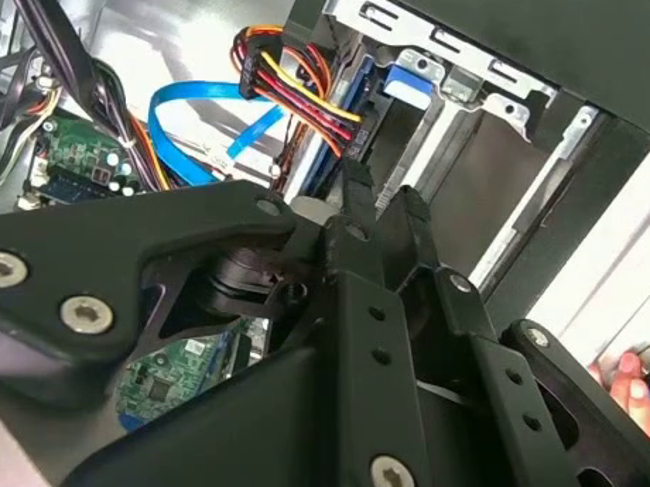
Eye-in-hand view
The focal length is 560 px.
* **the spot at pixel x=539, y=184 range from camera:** 8 inches
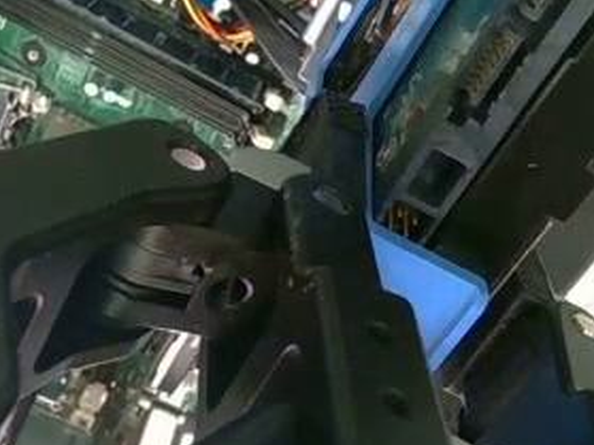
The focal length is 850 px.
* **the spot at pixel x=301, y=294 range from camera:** 4 inches
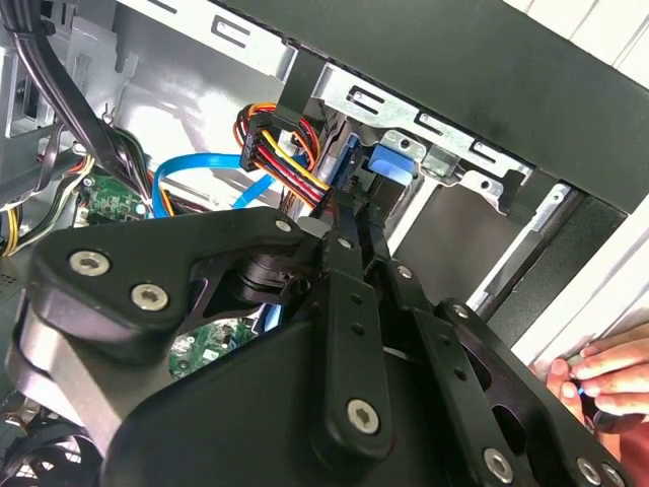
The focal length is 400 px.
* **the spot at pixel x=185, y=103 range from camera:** 12 inches
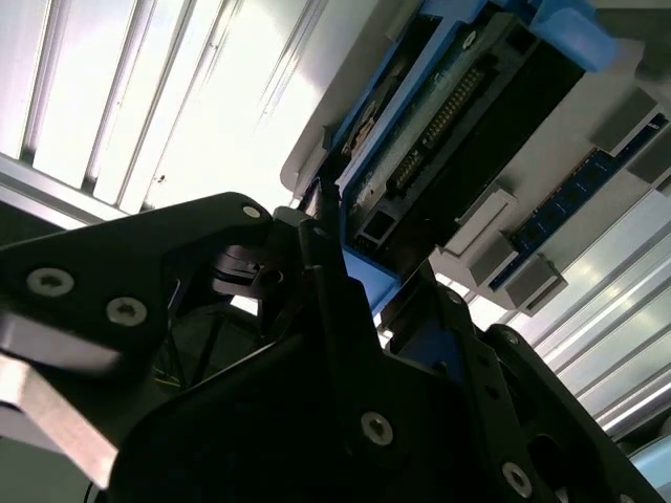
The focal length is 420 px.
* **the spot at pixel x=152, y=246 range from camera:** 3 inches
